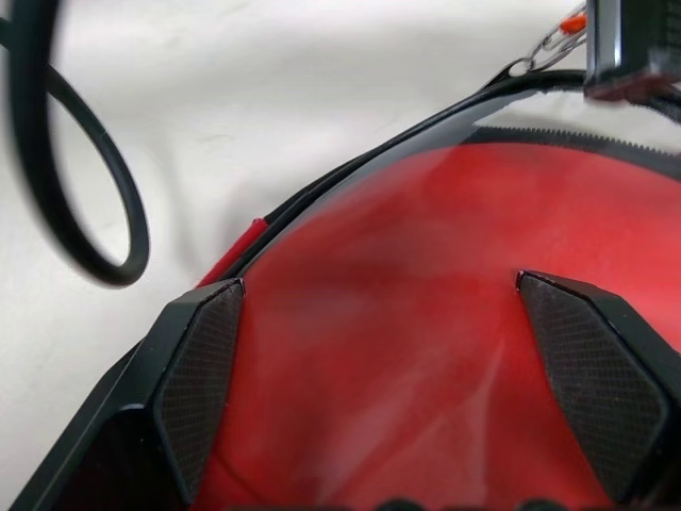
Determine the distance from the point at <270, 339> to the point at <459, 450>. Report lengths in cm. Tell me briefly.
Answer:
4.6 centimeters or so.
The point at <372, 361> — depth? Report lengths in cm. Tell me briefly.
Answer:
Approximately 9.2 centimeters.
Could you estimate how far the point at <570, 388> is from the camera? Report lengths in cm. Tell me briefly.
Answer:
The depth is 7.9 centimeters.
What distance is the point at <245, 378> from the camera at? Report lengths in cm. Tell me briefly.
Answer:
Approximately 9.1 centimeters.
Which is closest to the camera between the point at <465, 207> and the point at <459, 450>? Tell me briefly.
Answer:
Should be the point at <459, 450>.
